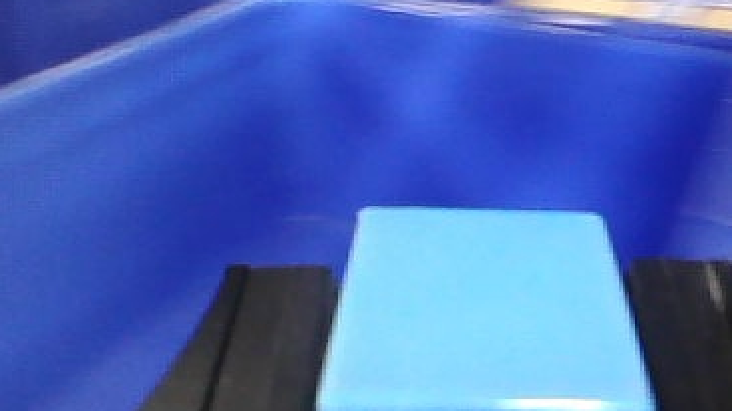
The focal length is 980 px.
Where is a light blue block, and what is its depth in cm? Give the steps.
Position in the image: (488, 404)
Edges: (321, 393), (649, 393)
Span in the image = 649 - 321 = 328 px
Physical span ≈ 3.0 cm
Depth = focal length · physical span / span in the image = 980 · 3.0 / 328 = 9.0 cm
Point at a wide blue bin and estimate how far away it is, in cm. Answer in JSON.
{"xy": [38, 239], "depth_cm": 46.1}
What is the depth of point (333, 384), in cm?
9.2
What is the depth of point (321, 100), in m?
0.64
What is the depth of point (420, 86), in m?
0.61
